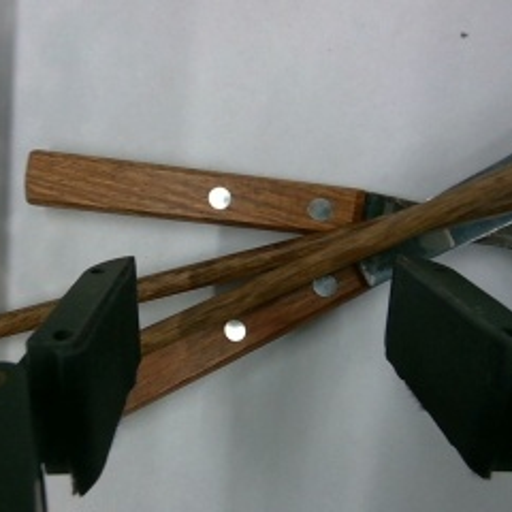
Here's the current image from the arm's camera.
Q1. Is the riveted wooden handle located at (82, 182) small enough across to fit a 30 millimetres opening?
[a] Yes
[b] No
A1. a

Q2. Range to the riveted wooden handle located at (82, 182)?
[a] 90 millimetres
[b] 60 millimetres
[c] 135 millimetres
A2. c

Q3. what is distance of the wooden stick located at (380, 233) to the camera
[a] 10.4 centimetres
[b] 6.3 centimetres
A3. a

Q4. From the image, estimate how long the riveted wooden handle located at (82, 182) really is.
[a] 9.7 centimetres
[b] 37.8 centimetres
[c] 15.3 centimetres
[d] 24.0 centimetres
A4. a

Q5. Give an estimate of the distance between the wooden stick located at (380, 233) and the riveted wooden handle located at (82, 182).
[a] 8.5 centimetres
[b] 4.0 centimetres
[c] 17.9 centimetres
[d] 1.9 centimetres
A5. a

